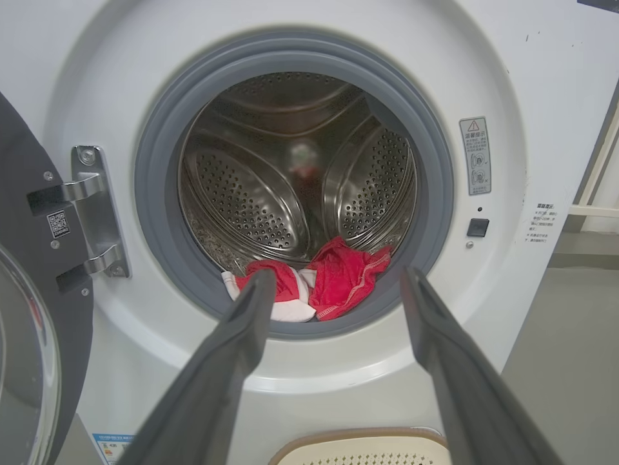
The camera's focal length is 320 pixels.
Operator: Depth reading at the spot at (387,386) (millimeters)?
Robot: About 429 millimeters
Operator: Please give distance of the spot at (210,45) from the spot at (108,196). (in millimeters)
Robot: About 178 millimeters
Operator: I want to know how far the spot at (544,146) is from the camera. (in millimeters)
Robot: About 301 millimeters
